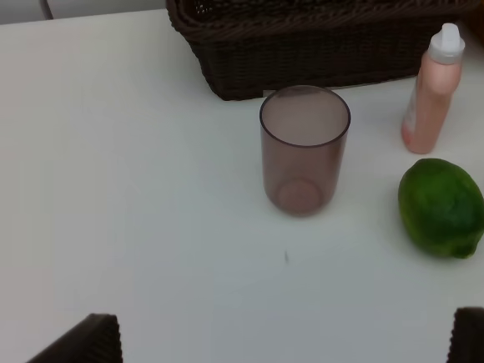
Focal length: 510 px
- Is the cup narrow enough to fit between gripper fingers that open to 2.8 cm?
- Nope.
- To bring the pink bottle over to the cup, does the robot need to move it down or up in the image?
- Down.
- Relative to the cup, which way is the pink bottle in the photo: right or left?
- Right.
